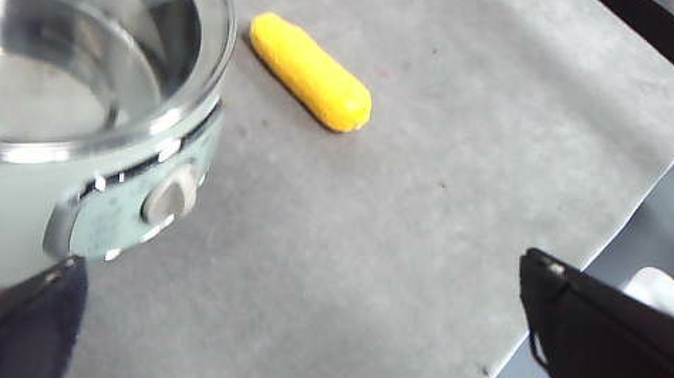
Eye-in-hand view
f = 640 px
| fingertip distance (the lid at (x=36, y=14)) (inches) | 14.4 |
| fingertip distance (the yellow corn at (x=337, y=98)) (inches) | 15.9 |
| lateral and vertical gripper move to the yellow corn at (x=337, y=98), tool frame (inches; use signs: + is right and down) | [1.1, 3.1] |
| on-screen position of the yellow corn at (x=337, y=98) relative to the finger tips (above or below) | above |
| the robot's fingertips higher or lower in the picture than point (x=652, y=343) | higher |
